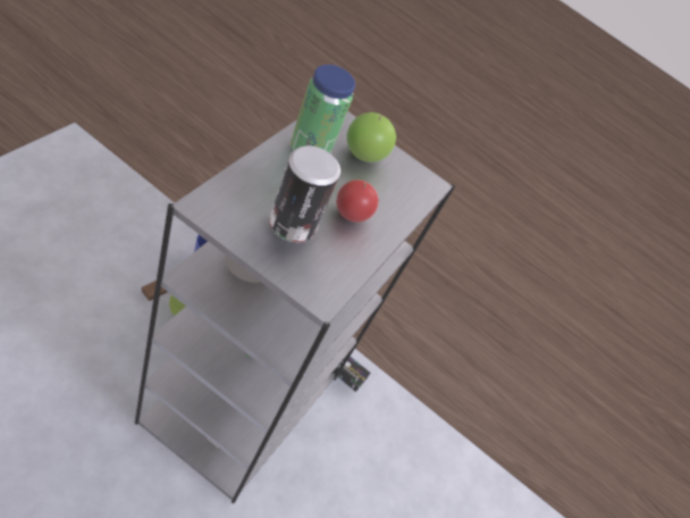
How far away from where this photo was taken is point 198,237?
5.242 feet

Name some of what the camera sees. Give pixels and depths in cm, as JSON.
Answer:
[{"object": "can", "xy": [304, 193], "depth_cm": 81.8}, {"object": "jar", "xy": [324, 108], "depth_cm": 91.8}]

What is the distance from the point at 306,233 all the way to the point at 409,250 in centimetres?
34.8

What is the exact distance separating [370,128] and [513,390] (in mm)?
1893

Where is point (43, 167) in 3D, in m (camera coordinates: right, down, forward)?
(-0.754, -0.229, 1.696)

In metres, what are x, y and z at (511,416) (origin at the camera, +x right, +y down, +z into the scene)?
(0.650, 0.615, 2.535)

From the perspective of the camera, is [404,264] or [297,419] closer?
[404,264]

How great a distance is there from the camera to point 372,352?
2.52 m

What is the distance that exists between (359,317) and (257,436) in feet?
0.96

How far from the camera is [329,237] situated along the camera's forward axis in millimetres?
919

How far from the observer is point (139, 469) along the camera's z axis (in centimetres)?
131.7

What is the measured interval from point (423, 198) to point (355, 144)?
0.14 metres

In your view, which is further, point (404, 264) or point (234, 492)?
point (234, 492)

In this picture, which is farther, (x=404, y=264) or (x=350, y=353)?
(x=350, y=353)

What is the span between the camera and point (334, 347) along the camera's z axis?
47.70 inches

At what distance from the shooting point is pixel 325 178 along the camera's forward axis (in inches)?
31.84

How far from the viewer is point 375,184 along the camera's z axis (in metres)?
1.01

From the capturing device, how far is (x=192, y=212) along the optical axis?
872mm
